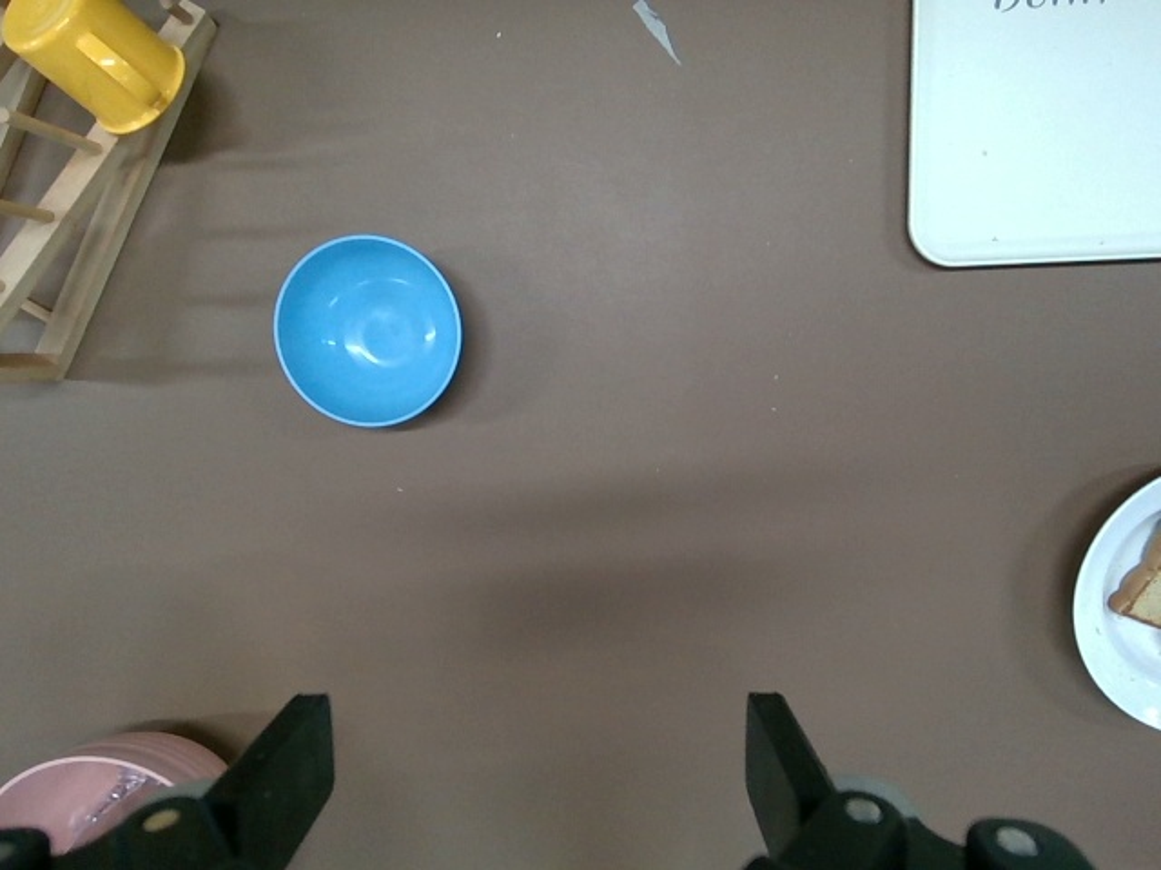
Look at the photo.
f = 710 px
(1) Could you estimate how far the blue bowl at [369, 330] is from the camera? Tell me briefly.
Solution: Approximately 53.4 cm.
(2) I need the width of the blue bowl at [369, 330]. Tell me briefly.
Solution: It's about 13.2 cm across.
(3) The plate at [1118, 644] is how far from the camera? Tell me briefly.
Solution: Close to 54.8 cm.
